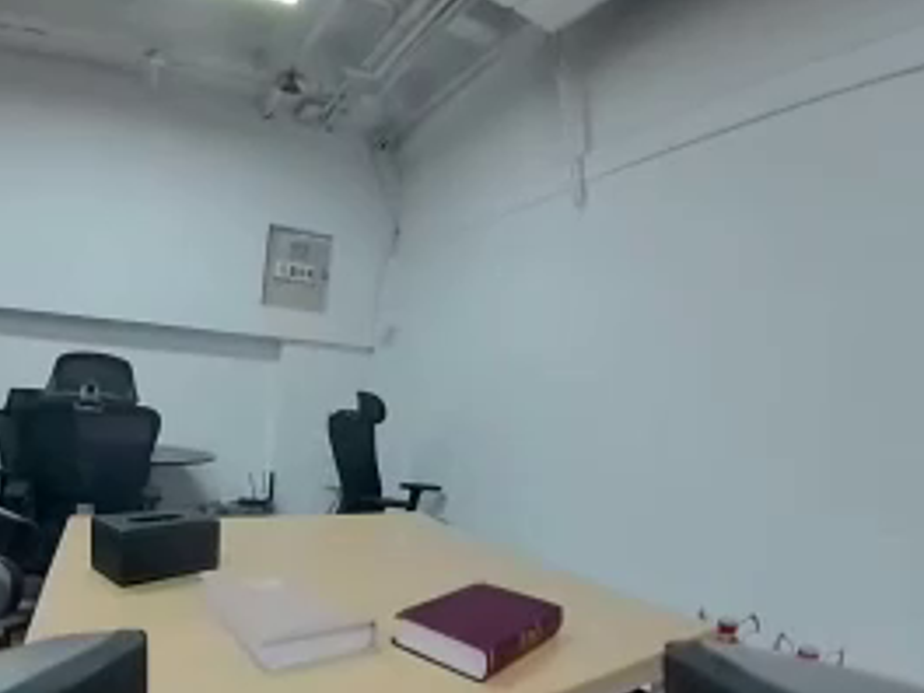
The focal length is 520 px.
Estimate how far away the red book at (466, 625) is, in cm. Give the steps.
True size ~ 17.1 cm
Opposite edges: (412, 607), (532, 647)
Size in pixels = sqrt((532 - 412)**2 + (647 - 607)**2) = 126 px
Depth = focal length * true size / size in pixels = 520 * 17.1 / 126 = 70.6 cm
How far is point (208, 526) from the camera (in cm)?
91.9
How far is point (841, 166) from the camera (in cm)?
121.6
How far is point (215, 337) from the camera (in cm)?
322.7
